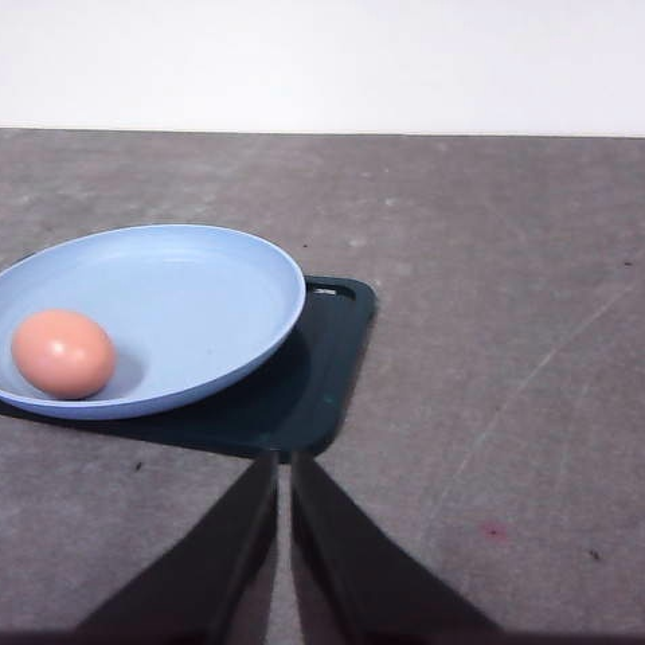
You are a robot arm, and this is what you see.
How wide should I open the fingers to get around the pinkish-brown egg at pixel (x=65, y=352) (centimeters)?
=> 5.3 cm
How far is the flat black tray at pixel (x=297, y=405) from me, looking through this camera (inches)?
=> 12.3 in
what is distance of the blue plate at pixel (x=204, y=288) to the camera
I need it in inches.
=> 16.1 in
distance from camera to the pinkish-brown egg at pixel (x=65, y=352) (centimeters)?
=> 29.8 cm
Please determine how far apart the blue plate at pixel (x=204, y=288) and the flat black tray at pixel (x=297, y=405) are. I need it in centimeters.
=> 13.1 cm
